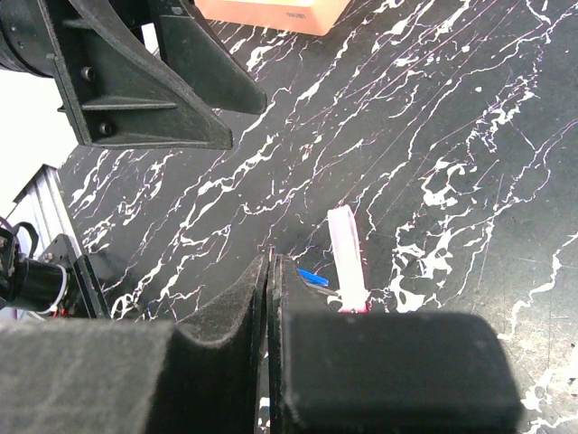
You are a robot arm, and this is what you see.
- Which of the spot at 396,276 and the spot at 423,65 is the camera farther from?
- The spot at 423,65
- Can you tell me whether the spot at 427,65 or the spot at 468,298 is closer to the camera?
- The spot at 468,298
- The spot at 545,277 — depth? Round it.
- Approximately 22 cm
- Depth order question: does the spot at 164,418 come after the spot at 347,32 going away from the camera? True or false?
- False
